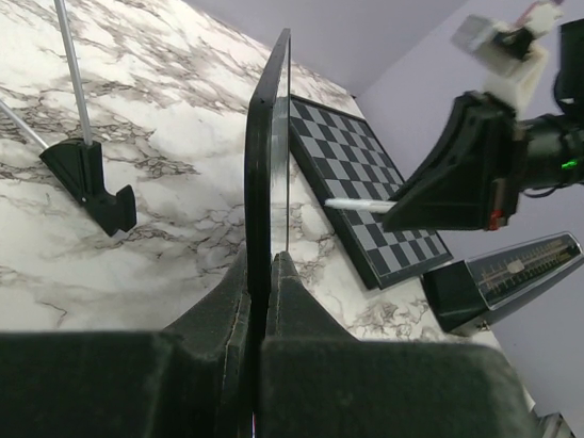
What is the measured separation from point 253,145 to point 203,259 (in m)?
0.263

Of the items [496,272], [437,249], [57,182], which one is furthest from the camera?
[437,249]

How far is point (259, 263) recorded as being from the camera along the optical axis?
0.102 metres

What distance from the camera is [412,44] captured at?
35.38 inches

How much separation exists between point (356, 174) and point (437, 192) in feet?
0.984

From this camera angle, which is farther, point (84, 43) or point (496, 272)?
point (496, 272)

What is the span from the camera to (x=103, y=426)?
1.18 inches

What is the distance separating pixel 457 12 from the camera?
2.808 feet

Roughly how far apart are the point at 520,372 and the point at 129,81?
789 mm

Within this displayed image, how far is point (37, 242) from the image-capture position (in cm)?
25.2

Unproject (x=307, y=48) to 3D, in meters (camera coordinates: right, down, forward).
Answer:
(0.029, -0.325, 0.788)

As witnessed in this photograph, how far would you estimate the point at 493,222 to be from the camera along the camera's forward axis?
1.102 feet

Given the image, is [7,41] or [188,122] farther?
[188,122]

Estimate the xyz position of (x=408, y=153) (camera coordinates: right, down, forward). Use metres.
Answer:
(0.254, -0.142, 0.909)

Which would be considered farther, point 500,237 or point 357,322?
point 500,237

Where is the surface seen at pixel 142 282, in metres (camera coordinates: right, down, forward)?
(-0.105, 0.045, 0.290)

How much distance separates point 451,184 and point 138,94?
301 millimetres

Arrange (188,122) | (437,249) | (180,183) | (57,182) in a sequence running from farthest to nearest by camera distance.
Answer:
(437,249)
(188,122)
(180,183)
(57,182)

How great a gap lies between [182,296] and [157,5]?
1.347 feet

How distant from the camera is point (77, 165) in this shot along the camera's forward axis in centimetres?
26.7

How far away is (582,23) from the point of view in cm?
30.6

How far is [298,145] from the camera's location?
55.7 cm

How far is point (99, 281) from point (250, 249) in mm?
205
